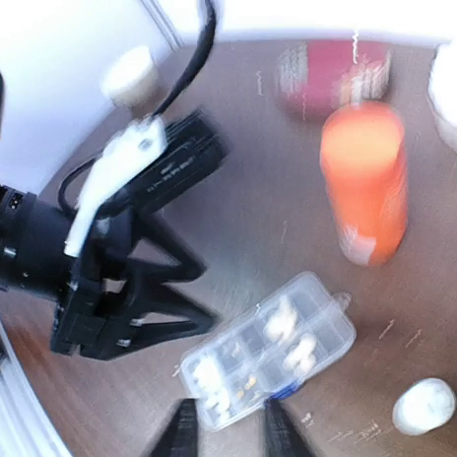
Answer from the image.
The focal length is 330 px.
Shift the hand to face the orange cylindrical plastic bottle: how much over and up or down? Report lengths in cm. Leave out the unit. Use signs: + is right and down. 7.8, -5.4
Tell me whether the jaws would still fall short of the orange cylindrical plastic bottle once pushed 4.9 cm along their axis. Yes.
